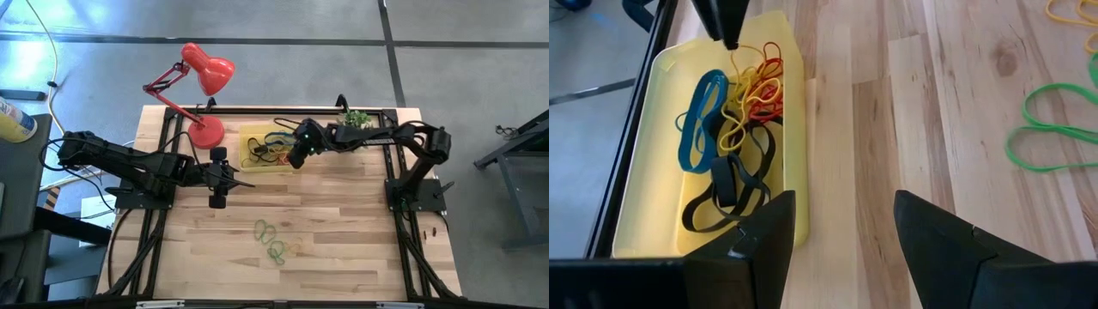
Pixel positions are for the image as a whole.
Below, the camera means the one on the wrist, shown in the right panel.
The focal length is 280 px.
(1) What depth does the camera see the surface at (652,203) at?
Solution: 31.2cm
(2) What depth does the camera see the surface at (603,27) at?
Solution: 245.5cm
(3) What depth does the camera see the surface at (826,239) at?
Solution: 27.1cm
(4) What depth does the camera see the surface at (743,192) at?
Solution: 30.1cm
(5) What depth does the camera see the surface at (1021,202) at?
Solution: 22.8cm
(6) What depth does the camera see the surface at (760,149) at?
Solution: 31.8cm
